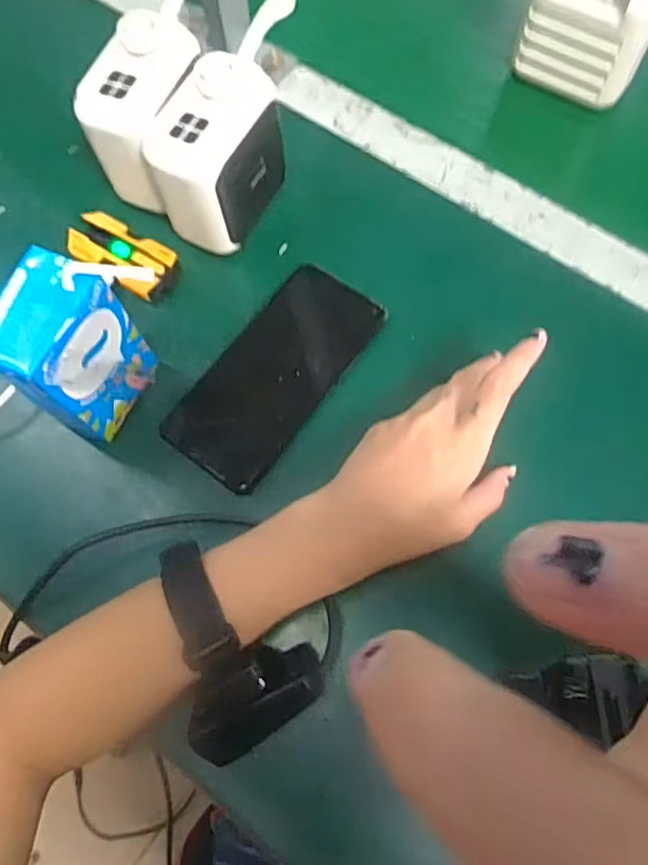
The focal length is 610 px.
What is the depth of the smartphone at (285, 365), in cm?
39.6
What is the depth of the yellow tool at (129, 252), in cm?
41.9
